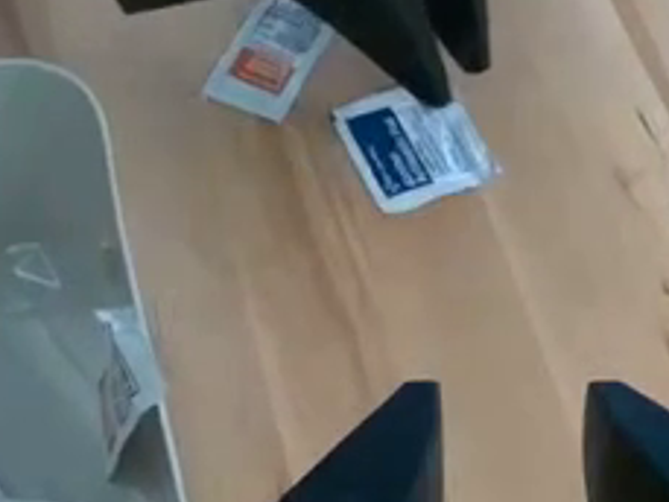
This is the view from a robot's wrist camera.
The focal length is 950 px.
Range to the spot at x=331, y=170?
343 mm
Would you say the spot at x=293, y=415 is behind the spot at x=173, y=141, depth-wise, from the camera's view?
no
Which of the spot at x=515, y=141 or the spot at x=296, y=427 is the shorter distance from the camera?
the spot at x=296, y=427
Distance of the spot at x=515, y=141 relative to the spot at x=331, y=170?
72 mm
